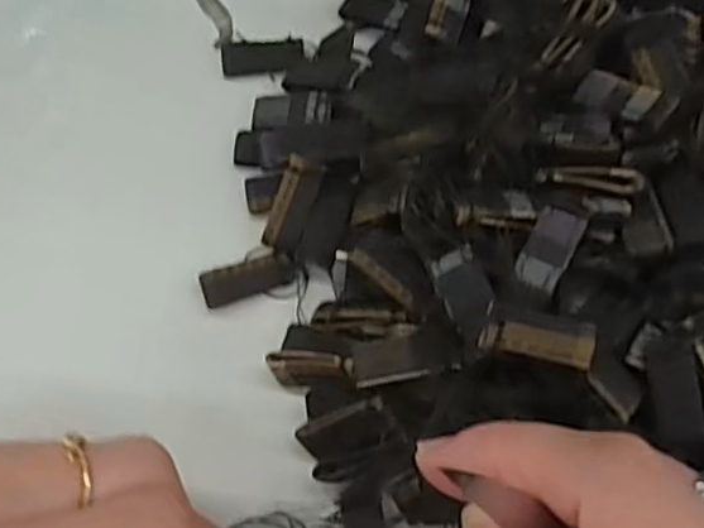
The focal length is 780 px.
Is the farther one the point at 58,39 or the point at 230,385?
the point at 58,39

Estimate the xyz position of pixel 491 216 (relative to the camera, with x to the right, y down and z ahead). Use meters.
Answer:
(0.032, -0.011, 0.180)

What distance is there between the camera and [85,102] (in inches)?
8.61

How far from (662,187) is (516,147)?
34 millimetres

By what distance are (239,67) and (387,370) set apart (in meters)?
0.10

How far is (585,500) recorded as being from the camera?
0.12 metres

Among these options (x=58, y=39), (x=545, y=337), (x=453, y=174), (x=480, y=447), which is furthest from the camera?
(x=58, y=39)

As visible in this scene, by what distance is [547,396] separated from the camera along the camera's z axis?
171mm

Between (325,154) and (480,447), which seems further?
(325,154)

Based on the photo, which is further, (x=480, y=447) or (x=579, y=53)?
(x=579, y=53)

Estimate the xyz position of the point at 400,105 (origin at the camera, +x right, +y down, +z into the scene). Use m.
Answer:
(0.013, -0.042, 0.207)

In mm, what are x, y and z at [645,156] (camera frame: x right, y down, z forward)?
(66, -24, 178)

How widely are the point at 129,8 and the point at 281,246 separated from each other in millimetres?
90

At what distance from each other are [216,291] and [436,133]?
0.07m

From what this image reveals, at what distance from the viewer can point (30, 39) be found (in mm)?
215

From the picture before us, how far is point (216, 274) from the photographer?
197 mm

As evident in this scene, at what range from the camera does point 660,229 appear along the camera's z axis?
17.5 centimetres

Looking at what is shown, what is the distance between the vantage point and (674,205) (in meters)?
0.18

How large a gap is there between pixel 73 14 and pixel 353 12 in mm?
81

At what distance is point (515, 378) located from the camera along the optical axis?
17.0 cm

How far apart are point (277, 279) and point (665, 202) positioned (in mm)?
94

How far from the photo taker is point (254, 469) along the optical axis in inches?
7.25

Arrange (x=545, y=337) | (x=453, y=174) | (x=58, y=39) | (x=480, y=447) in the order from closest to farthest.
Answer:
(x=480, y=447), (x=545, y=337), (x=453, y=174), (x=58, y=39)
